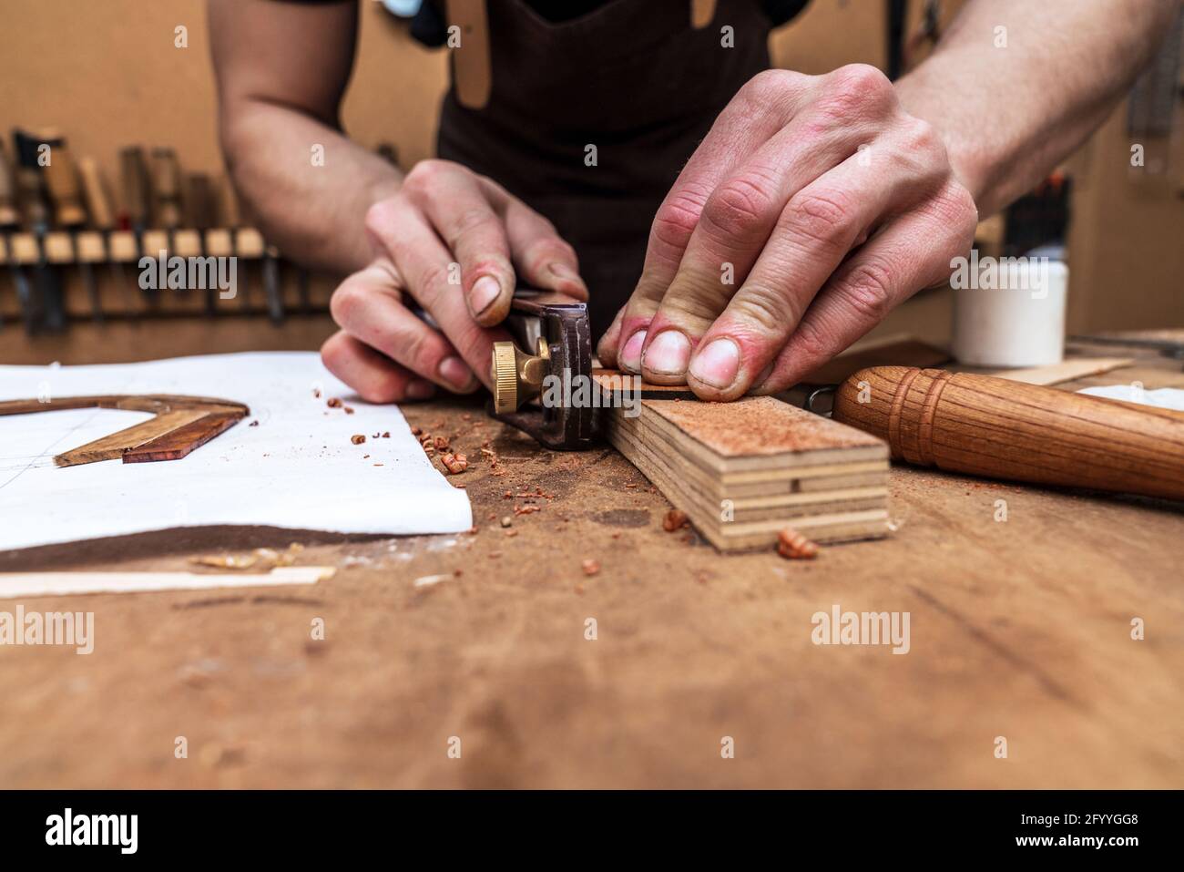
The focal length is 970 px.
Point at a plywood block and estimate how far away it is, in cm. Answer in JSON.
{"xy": [757, 469], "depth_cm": 27.1}
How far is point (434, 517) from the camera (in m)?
0.298
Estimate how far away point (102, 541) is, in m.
0.283
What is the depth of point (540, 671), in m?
0.226
